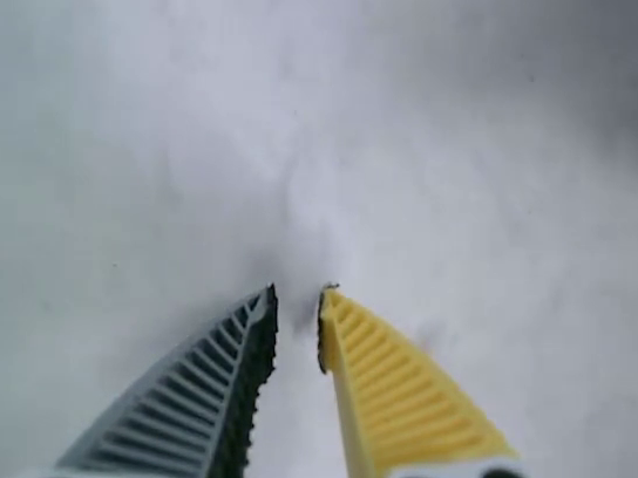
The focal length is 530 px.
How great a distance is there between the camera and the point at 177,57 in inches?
5.00

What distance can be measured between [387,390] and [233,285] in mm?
51

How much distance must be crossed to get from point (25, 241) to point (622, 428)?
0.16m

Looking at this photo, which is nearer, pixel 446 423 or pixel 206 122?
pixel 446 423

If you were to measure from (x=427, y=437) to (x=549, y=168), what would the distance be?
7.1 centimetres

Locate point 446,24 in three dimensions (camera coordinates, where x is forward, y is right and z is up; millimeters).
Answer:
(121, 29, 50)

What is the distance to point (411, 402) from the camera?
98 mm

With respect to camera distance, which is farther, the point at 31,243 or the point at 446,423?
the point at 31,243

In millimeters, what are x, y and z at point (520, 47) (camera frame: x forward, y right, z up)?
(121, 46, 44)

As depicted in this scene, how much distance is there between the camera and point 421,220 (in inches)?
5.07

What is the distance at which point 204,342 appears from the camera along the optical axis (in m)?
0.11

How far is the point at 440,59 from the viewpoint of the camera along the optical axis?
123mm

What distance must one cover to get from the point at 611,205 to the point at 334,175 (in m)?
0.07

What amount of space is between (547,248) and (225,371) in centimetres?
8.0

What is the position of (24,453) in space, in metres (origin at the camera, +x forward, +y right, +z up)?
(0.147, -0.081, -0.059)

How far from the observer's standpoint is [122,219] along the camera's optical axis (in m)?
0.13

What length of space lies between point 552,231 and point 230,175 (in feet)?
0.26

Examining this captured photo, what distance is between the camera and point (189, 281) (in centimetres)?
13.6

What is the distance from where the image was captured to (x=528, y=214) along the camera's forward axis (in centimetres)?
12.7

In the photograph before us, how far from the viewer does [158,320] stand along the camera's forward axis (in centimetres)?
13.8

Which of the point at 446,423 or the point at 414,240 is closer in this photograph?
the point at 446,423
